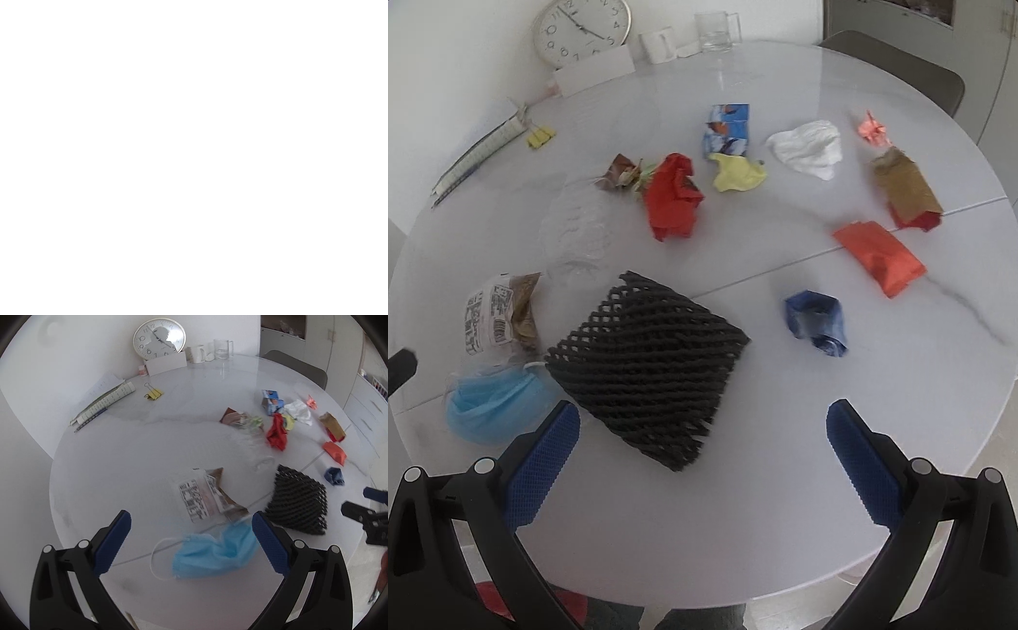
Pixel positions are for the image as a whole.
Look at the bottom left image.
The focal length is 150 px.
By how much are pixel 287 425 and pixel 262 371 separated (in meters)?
0.443

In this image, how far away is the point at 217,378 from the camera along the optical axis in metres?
0.490

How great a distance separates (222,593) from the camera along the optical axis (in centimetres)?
16.2

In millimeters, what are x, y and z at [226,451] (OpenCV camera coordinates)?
(70, -44, 295)

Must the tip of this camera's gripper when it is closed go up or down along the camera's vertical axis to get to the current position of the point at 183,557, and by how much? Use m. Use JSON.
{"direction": "down", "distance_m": 0.078}

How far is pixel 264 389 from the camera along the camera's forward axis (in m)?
0.428

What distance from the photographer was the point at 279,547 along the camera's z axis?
0.221 ft

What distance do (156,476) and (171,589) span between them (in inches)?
7.95

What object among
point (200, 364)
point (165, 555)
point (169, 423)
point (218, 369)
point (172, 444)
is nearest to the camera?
point (165, 555)

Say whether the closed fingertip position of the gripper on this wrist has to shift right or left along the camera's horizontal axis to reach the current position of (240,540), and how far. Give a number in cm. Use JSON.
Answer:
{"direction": "right", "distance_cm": 6.5}

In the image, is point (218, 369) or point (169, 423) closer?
point (169, 423)

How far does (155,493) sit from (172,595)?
179 millimetres

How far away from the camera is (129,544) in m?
0.214

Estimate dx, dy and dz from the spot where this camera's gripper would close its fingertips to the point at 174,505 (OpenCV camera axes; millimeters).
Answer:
(-28, 19, 116)

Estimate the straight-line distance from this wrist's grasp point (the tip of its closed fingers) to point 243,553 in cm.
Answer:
9.1

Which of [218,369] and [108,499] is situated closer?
[108,499]

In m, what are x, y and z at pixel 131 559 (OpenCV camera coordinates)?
(-0.097, 0.141, 0.201)

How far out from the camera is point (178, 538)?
0.215 metres

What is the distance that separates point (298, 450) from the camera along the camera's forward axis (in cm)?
27.8

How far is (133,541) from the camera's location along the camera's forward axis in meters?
0.217

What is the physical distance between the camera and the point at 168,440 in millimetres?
328

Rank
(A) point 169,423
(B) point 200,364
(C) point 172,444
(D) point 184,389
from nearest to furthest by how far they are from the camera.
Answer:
(C) point 172,444
(A) point 169,423
(D) point 184,389
(B) point 200,364

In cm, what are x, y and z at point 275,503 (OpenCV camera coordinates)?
(12.8, 4.7, 20.1)

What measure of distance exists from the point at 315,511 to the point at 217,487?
183mm

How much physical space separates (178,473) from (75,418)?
0.552 m

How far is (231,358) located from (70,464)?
3.002 ft

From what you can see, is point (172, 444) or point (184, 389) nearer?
point (172, 444)
